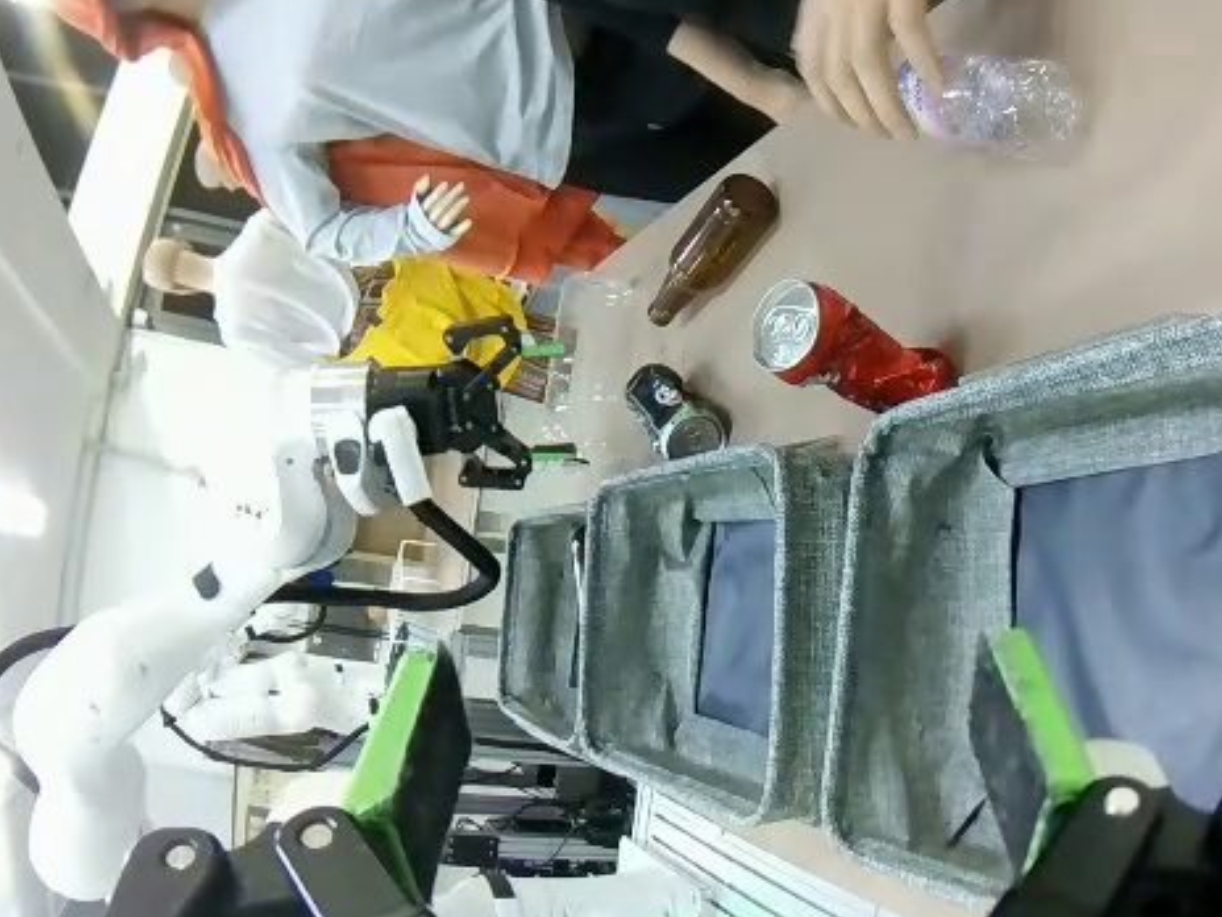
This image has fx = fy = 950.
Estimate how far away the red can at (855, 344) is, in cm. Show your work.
Physical span: about 4.3 cm
Edges: (833, 389), (868, 319)
Span in the image = sqrt((868 - 833)^2 + (389 - 319)^2) = 78 px
Distance = focal length * physical span / span in the image = 950 * 4.3 / 78 = 52.4 cm
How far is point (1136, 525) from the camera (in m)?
0.392
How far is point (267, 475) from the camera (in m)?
0.735
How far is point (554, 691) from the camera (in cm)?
102.3
